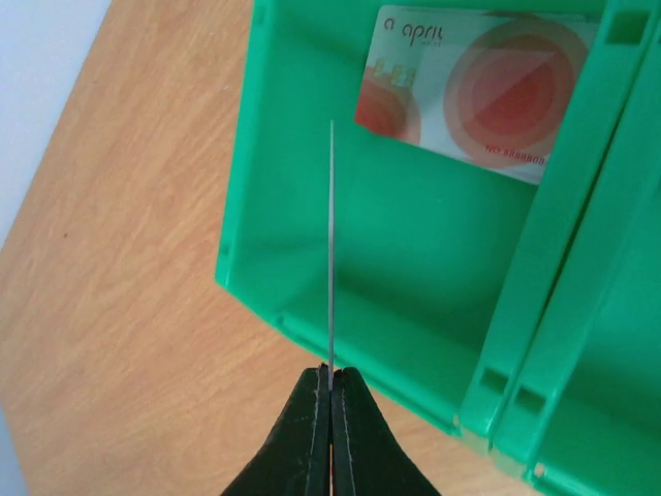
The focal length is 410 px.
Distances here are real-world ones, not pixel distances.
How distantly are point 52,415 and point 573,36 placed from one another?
659mm

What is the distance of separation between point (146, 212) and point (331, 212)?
0.21 meters

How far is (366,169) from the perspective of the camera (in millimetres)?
211

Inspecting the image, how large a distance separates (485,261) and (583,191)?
0.304ft

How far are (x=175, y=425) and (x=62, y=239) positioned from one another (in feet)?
0.81

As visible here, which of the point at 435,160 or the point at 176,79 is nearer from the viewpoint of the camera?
the point at 435,160

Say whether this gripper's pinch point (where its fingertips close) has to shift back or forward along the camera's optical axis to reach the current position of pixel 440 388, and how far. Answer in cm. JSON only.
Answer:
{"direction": "forward", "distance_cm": 6.6}

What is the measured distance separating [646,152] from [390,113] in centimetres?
11.5

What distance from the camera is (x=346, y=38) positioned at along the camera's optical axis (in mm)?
175

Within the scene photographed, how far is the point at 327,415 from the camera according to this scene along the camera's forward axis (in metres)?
0.07

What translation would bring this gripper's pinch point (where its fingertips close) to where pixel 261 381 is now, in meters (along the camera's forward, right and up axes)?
(0.185, -0.046, -0.061)

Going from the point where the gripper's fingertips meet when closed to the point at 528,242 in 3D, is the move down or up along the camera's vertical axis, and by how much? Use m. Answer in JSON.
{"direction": "up", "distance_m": 0.035}

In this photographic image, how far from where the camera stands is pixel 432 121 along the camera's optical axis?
0.575ft

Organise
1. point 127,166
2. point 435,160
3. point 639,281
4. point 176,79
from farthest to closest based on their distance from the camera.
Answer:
point 127,166 > point 176,79 > point 435,160 > point 639,281

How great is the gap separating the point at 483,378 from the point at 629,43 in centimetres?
8.6

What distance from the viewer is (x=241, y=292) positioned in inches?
7.01

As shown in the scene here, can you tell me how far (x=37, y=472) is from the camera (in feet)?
1.91

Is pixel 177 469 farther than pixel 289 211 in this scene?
Yes

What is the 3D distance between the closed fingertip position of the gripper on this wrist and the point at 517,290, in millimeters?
53

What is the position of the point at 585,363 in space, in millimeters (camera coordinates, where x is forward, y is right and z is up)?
(163, 105, -48)

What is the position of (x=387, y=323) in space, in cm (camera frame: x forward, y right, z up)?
(20.4, 3.0, -4.0)

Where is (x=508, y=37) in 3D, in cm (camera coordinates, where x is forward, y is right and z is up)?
(15.3, 6.9, 7.9)

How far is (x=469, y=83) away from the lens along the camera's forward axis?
16.4cm

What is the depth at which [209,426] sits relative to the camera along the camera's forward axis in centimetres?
32.4

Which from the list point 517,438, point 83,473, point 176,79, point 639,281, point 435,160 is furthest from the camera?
point 83,473

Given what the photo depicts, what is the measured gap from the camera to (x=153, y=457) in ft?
1.25
